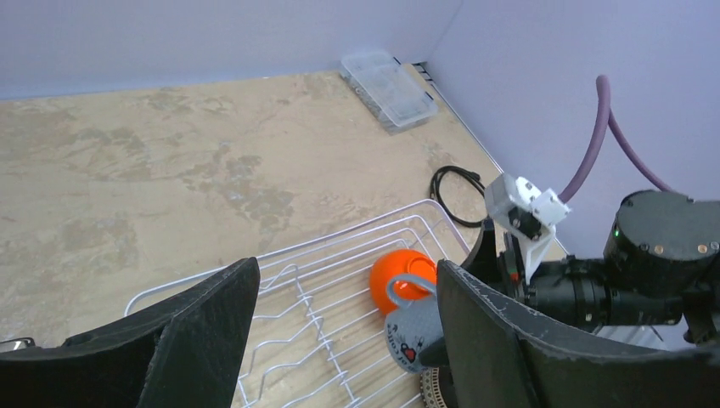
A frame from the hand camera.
The orange bowl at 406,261 is positioned to the gripper's right.
Horizontally, the dish rack at 318,363 is offset from the gripper to the left.
The dish rack at 318,363 appears at a camera distance of 468 mm.
